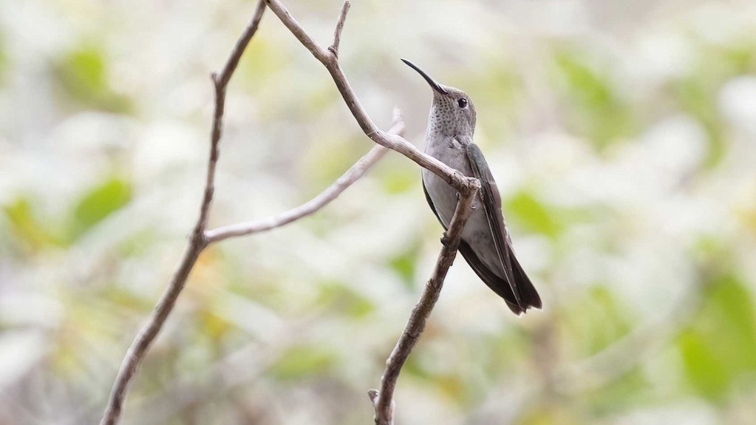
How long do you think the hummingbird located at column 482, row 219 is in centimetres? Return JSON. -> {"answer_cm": 9.8}
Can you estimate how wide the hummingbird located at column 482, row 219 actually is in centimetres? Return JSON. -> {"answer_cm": 2.4}
